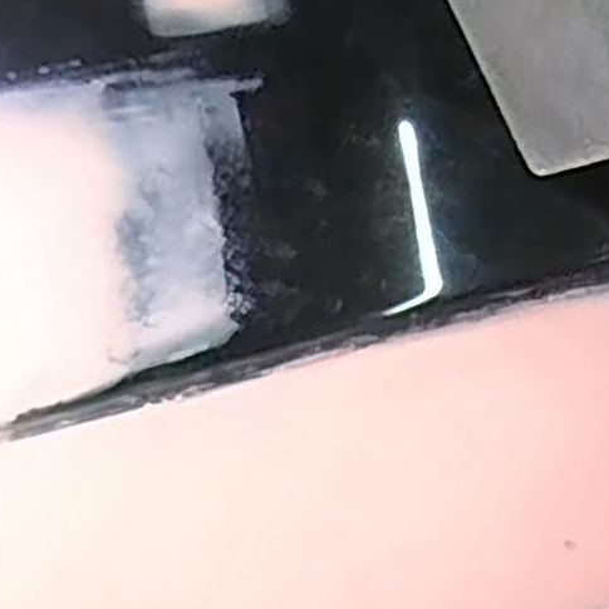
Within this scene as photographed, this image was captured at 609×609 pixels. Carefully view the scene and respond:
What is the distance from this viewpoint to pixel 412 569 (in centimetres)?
36.5

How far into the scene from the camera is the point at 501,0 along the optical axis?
1.386 feet

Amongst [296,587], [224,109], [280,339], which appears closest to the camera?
[296,587]

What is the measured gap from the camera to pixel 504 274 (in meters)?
0.408

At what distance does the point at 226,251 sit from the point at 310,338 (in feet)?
0.169

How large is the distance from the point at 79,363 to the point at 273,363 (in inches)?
2.81

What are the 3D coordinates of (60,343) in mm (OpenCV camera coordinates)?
(-90, 14, 398)

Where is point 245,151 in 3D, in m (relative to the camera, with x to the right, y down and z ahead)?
(-0.025, -0.068, 0.439)

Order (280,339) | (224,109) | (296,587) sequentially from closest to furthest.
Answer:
(296,587) → (280,339) → (224,109)

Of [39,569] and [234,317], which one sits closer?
[39,569]

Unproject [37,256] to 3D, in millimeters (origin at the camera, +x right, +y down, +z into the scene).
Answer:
(-104, -20, 415)

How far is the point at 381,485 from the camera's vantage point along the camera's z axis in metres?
0.375

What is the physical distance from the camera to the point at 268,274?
408 mm

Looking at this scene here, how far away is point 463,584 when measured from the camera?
0.364 metres

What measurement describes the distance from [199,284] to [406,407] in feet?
0.316

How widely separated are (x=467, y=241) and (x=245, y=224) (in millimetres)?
93

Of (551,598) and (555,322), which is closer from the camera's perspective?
(551,598)

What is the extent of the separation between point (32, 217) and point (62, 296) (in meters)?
0.039

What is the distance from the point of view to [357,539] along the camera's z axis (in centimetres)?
36.7

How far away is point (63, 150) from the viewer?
0.436 metres

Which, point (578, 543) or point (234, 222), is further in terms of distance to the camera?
point (234, 222)

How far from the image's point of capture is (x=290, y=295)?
403 millimetres

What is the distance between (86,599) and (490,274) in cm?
19.2
